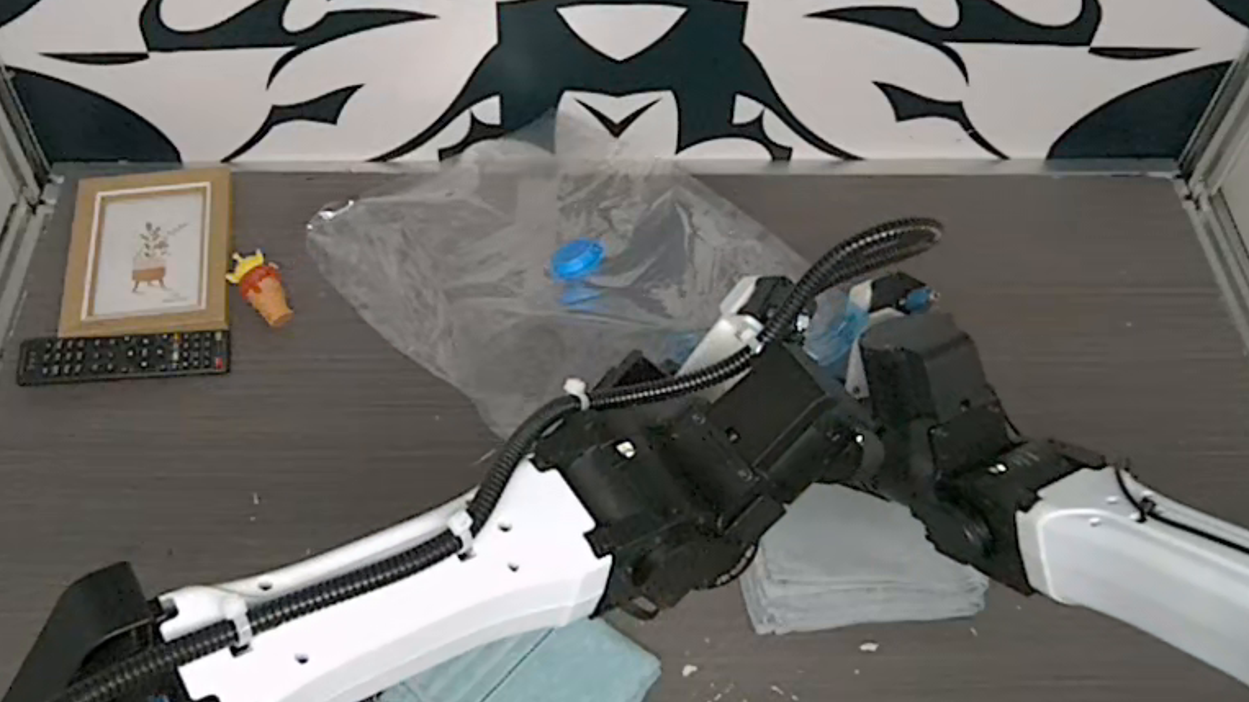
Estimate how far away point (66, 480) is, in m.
1.03
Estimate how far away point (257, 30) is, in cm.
114.3
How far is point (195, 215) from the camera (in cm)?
117.2
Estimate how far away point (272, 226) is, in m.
1.19
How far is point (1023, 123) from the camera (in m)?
1.24
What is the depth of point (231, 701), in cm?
44.5
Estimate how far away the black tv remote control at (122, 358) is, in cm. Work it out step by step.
Edges: (11, 364), (232, 351)
True size: about 18.2 cm
Apparent size = sqrt((232 - 11)^2 + (364 - 351)^2) = 221 px
Focal length: about 1240 px
Depth = focal length * true size / apparent size = 1240 * 18.2 / 221 = 102.1 cm
